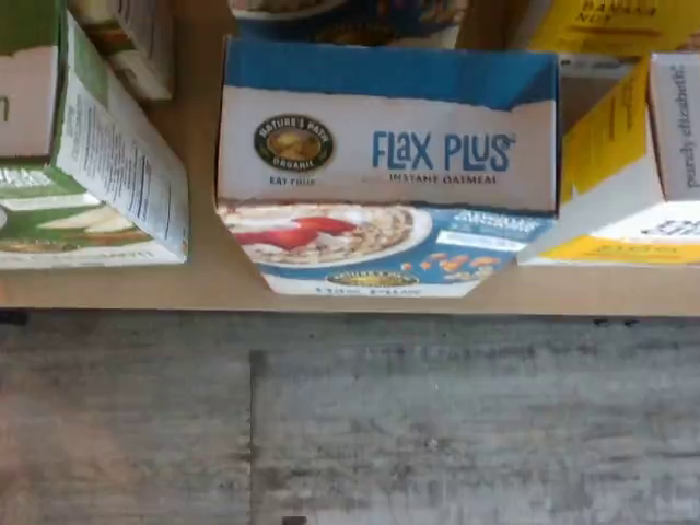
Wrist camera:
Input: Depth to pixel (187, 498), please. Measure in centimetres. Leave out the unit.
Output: 49.1
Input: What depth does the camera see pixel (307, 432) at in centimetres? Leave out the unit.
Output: 49.7
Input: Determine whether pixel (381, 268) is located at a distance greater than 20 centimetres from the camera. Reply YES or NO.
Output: YES
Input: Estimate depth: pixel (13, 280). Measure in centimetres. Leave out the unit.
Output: 42.7
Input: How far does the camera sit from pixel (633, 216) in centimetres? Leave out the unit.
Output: 26.5
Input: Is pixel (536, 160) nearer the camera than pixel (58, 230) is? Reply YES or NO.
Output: YES
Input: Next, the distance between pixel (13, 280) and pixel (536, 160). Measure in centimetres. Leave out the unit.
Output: 34.5
